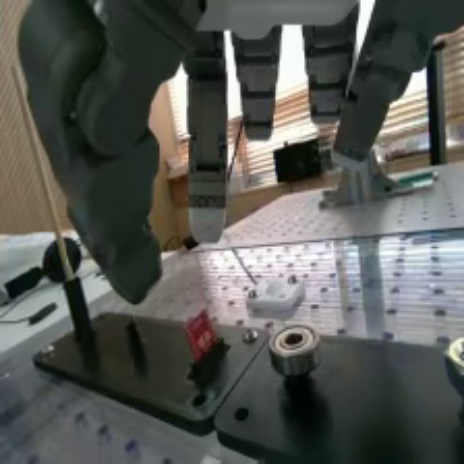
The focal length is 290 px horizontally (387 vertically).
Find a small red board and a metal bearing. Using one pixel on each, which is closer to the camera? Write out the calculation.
Small red board: at (199, 334), depth: about 16.7 cm
Metal bearing: at (295, 351), depth: about 12.5 cm
Compare the depths: 12.5 < 16.7
Closer to the camera: metal bearing
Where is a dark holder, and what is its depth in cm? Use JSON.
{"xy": [210, 361], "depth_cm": 16.3}
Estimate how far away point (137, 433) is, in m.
0.143
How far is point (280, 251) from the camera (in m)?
0.345
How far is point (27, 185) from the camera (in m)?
2.163
